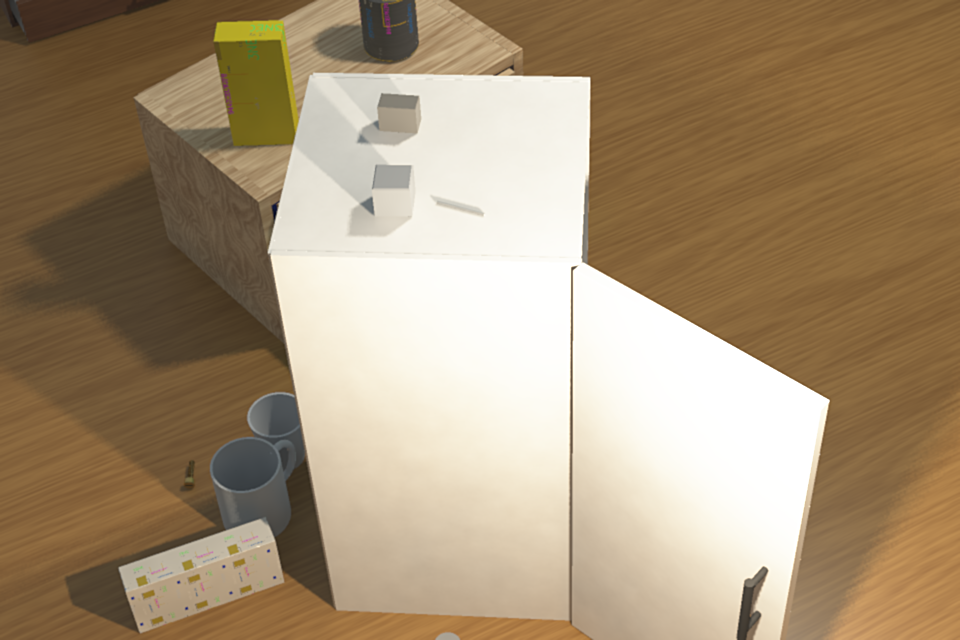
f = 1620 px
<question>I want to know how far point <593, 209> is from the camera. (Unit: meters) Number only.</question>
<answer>2.5</answer>
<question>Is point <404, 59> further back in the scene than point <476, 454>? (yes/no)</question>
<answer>Yes</answer>
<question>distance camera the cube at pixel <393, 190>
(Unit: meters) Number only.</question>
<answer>1.6</answer>
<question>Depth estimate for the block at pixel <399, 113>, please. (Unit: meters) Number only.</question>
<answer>1.7</answer>
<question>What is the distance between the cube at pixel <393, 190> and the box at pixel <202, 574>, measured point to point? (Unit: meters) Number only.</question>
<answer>0.7</answer>
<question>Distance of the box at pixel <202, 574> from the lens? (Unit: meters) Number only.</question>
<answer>2.0</answer>
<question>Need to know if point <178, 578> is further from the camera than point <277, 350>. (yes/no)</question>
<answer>No</answer>
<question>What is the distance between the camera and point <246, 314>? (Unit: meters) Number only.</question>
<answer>2.4</answer>
